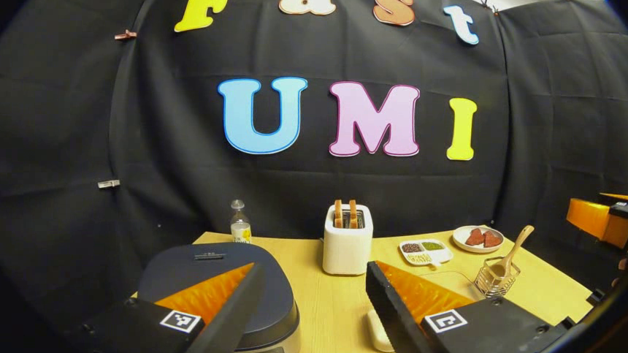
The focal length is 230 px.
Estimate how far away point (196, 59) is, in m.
0.78
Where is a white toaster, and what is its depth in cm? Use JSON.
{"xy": [347, 239], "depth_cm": 53.5}
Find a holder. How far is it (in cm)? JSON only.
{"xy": [494, 278], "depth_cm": 33.6}
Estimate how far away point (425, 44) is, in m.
0.80
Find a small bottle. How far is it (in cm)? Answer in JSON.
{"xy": [240, 226], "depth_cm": 67.7}
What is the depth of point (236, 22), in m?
0.77
